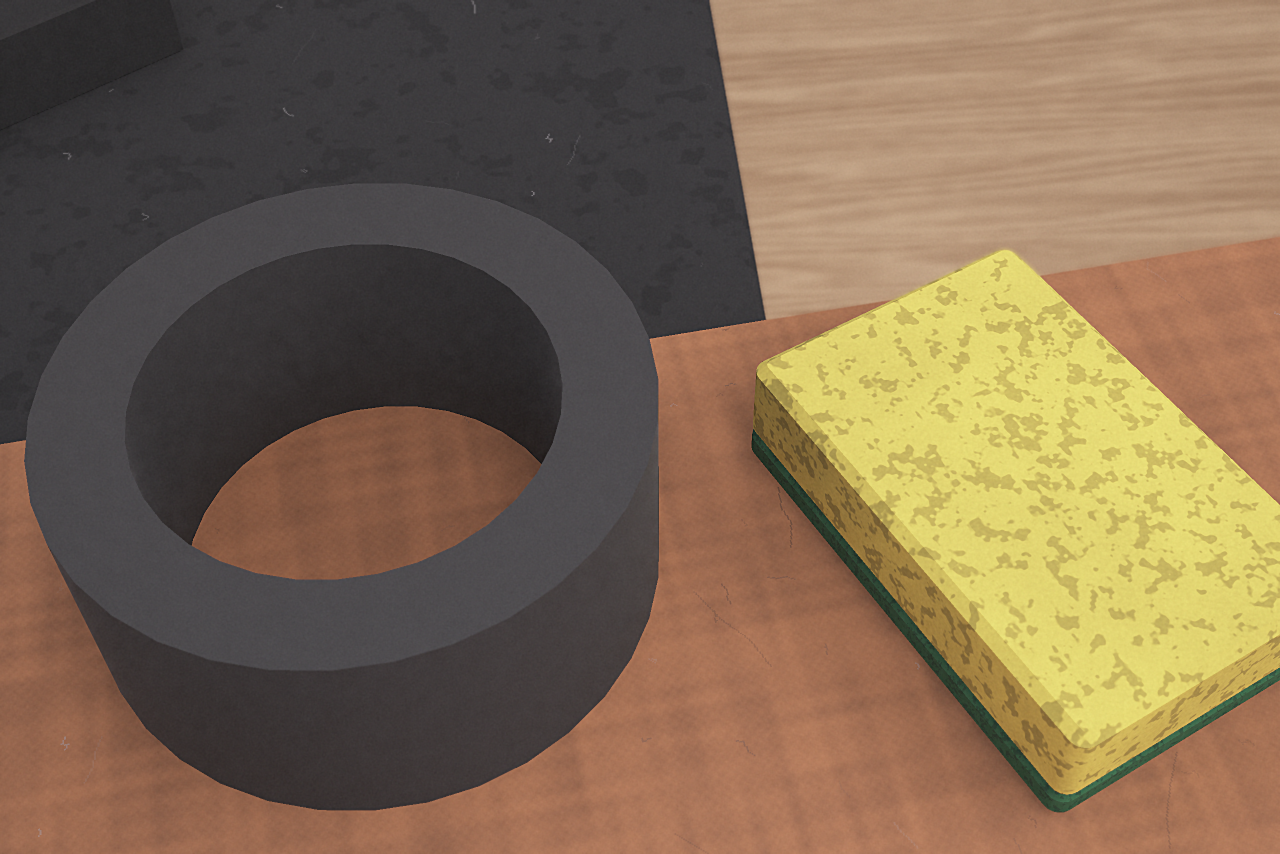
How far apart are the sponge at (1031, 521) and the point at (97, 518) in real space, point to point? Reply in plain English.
Measured in 3D, the distance from the sponge at (1031, 521) to the point at (97, 518) is 6.4 in.
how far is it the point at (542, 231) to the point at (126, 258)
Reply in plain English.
Measured point to point, the point at (542, 231) and the point at (126, 258) are 4.8 in apart.
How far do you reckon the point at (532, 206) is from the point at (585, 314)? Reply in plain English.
In the real scene, the point at (532, 206) and the point at (585, 314) are separated by 3.8 in, point to point.
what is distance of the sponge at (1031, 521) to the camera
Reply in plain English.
The camera sees the sponge at (1031, 521) at a depth of 11.9 in.
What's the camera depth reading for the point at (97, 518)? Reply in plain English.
In this image, the depth of the point at (97, 518) is roughly 10.9 in.
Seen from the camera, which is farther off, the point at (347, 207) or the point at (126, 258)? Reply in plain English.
Between the point at (347, 207) and the point at (126, 258), the one lying at greater depth is the point at (126, 258).
